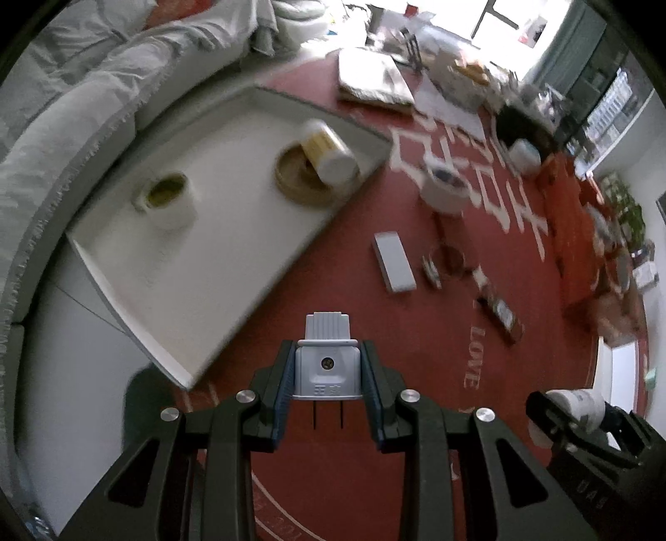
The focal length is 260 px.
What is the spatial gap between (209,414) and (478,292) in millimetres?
239

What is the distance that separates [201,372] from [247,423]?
79 mm

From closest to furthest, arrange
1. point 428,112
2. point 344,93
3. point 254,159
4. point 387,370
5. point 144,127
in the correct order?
1. point 387,370
2. point 254,159
3. point 344,93
4. point 428,112
5. point 144,127

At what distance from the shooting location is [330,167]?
18.9cm

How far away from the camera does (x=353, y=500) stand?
0.138 m

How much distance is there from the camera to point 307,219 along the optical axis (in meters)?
0.213

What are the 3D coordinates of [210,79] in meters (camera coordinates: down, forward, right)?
(-1.224, 1.035, -0.692)

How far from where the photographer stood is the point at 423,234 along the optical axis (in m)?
0.231

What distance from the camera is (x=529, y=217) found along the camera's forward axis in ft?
0.928

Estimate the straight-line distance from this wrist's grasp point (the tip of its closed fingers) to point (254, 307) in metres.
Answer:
0.052

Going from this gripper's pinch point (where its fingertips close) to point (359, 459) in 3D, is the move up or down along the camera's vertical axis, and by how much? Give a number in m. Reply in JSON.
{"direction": "down", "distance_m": 0.090}

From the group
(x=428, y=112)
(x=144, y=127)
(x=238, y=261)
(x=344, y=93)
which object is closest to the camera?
(x=238, y=261)

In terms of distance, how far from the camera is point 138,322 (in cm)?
16.1

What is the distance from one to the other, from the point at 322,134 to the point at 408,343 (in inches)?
7.31

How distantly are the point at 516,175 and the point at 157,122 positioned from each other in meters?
1.384

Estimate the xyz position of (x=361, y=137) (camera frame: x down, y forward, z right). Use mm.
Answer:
(-161, 245, 38)

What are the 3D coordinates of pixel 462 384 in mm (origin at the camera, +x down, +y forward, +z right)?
(84, 181, 114)

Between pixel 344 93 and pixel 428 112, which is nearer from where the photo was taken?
pixel 344 93

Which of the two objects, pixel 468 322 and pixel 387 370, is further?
pixel 468 322

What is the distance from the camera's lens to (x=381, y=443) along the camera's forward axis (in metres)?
0.064

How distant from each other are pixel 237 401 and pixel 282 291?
0.121 meters

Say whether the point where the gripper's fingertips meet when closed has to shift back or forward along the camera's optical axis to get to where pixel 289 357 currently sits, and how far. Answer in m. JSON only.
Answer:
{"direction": "back", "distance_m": 0.028}

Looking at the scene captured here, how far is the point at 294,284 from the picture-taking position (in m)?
0.194

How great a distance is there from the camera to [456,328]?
0.654 ft

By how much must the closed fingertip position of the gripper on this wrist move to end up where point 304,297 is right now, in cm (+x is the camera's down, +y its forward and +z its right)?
(-2.5, 6.1, -1.6)

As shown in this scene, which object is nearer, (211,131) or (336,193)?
(336,193)

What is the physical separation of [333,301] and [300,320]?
1.14 inches
